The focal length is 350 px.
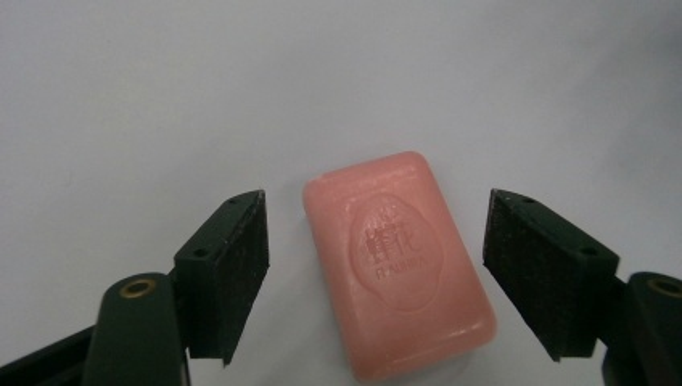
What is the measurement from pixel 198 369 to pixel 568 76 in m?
0.226

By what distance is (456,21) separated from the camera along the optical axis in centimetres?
20.3

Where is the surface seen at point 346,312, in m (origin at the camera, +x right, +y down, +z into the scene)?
(0.002, 0.041, 0.119)

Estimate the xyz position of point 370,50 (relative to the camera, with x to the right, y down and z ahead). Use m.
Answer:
(0.017, -0.080, 0.196)

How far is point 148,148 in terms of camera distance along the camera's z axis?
17.4 cm

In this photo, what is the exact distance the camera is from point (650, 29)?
0.649 feet

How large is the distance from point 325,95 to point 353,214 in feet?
0.269

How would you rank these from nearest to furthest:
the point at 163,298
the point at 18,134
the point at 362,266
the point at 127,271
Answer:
the point at 163,298, the point at 362,266, the point at 127,271, the point at 18,134

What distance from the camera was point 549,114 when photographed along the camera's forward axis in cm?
17.7

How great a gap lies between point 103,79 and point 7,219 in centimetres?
8.4

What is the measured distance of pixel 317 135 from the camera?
0.175 metres

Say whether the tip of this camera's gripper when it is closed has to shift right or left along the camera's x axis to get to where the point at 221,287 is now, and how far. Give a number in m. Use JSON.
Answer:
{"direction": "left", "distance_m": 0.034}

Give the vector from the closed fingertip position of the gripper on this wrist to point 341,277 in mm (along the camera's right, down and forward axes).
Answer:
(-9, 22, 9)

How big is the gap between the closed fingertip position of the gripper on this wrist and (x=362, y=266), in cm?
2.0

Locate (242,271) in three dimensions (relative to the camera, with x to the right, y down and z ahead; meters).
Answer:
(-0.023, 0.018, 0.081)

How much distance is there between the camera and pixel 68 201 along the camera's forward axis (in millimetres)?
164

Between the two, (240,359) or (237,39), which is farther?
(237,39)

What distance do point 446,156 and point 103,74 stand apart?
0.191 metres

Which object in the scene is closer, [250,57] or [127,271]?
[127,271]

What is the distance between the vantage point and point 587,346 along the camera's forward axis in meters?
0.070

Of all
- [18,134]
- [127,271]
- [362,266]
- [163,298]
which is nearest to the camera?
[163,298]

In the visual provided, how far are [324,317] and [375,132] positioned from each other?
91 mm

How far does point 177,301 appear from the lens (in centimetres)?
6.7

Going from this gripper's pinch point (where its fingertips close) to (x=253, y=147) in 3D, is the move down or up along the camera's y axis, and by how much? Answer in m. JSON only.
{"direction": "up", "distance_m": 0.030}

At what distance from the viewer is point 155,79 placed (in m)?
0.191

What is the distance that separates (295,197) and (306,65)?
0.257 feet

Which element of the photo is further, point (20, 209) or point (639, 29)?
point (639, 29)
